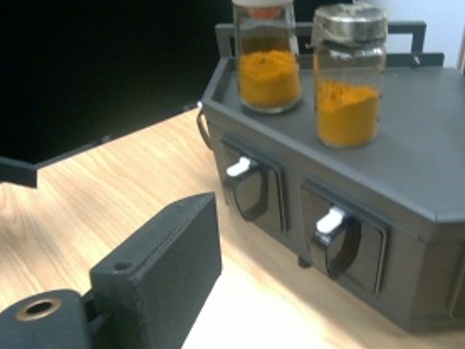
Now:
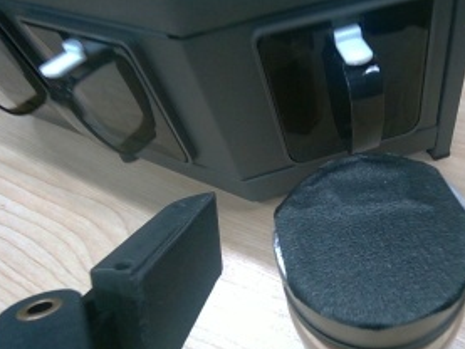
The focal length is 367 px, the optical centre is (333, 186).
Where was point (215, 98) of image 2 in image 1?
[424, 266]
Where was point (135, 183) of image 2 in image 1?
[308, 287]
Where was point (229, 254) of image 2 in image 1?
out of view
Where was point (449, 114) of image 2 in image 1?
out of view
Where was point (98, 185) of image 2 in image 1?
[280, 281]
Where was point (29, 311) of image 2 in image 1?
on the gripper
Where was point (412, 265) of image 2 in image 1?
out of view
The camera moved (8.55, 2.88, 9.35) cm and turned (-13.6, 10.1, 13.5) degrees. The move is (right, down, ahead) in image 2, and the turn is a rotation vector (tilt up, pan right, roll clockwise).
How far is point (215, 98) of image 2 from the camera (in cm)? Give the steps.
Match in image 1: (424, 266)
Lens distortion: small
Corrected for the turn = (424, 266) rotated by (13.6, -10.1, -13.5) degrees = (362, 162)
Shift in x = 362 - 215 = 147 px
Pixels from centre = 362 - 333 = 29 px
Depth = (focal length × move right - pixels from centre × move ahead) / shift = (367 × 8.55 - 29 × 9.35) / 147 = (3137.85 - 271.15) / 147 = 2866.7 / 147 = 19.5 cm
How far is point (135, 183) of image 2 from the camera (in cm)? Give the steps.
Match in image 1: (308, 287)
Lens distortion: small
Corrected for the turn = (308, 287) rotated by (13.6, -10.1, -13.5) degrees = (258, 210)
Shift in x = 258 - 135 = 123 px
Pixels from centre = 258 - 333 = -75 px
Depth = (focal length × move right - pixels from centre × move ahead) / shift = (367 × 8.55 - (-75) × 9.35) / 123 = (3137.85 - (-701.25)) / 123 = 3839.1 / 123 = 31.2 cm
